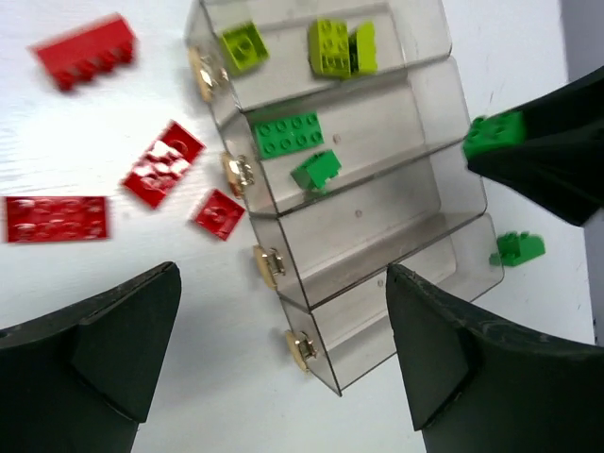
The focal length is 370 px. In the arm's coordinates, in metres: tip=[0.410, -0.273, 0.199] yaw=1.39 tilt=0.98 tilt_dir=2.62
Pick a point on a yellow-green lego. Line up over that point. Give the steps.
Yellow-green lego: at (327, 33)
Where the gripper would land: (193, 252)
Offset right in the picture: about 0.111 m
Offset up in the picture: about 0.198 m
Picture right, in the arm's axes = (cos(yaw), sin(yaw)) = (cos(1.39), sin(1.39)) = (0.180, 0.984)
Picture up, in the arm's axes = (-sin(yaw), cos(yaw)) = (-0.984, 0.180)
Move = offset right * picture right + offset up * picture up = 0.111 * (0.180, 0.984) + 0.198 * (-0.984, 0.180) = (-0.175, 0.145) m
New position = tip + move = (0.410, -0.273) + (-0.175, 0.145) = (0.235, -0.128) m
Distance to move = sqrt((-0.175)^2 + 0.145^2) = 0.227 m
Already lined up (within 0.02 m)? 0.227 >= 0.02, so no
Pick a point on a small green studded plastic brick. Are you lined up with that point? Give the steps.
Small green studded plastic brick: at (500, 131)
Where the gripper would land: (193, 252)
Offset right in the picture: about 0.174 m
Offset up in the picture: about 0.086 m
Picture right, in the arm's axes = (cos(yaw), sin(yaw)) = (cos(1.39), sin(1.39)) = (0.180, 0.984)
Picture up, in the arm's axes = (-sin(yaw), cos(yaw)) = (-0.984, 0.180)
Move = offset right * picture right + offset up * picture up = 0.174 * (0.180, 0.984) + 0.086 * (-0.984, 0.180) = (-0.053, 0.187) m
New position = tip + move = (0.410, -0.273) + (-0.053, 0.187) = (0.357, -0.086) m
Distance to move = sqrt((-0.053)^2 + 0.187^2) = 0.194 m
Lined up (within 0.02 m)? 0.194 >= 0.02, so no
